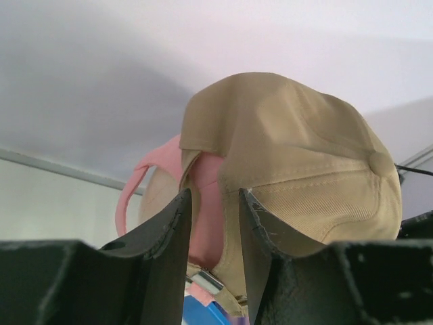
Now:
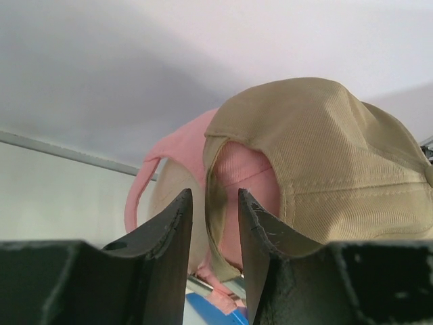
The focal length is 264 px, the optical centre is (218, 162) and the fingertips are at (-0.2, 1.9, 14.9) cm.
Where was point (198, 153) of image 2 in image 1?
[178, 161]
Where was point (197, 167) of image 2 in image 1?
[178, 173]
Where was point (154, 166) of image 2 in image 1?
[143, 173]
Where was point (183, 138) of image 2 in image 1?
[169, 148]
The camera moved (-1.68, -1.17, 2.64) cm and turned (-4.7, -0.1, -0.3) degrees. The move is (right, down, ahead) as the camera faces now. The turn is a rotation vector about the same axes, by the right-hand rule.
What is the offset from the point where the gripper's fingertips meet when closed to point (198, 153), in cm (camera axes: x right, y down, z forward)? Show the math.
Same point in image 1: (178, 161)
Lens distortion: small
Corrected for the turn = (178, 161) rotated by (4.7, 0.1, 0.3) degrees = (178, 139)
Parallax in x = 178 - 198 = -20 px
Pixels from centre = 178 - 218 = -40 px
Depth = (focal length * move right - pixels from centre * move ahead) / parallax = (264 * (-1.68) - (-40) * 2.64) / (-20) = (-443.52 - (-105.6)) / (-20) = -337.92 / (-20) = 16.9 cm
Right of the camera = (x - centre x) * depth / focal length = (198 - 218) * 16.9 / 264 = -1.3 cm
Down from the camera = (y - centre y) * depth / focal length = (153 - 162) * 16.9 / 264 = -0.6 cm
From the fingertips = (right, down, depth) - fingertips = (-1.3, -0.6, 16.9) - (-0.2, 1.9, 14.9) = (-1.1, -2.5, 2.0) cm
Would the fingertips close on that exact spot? no
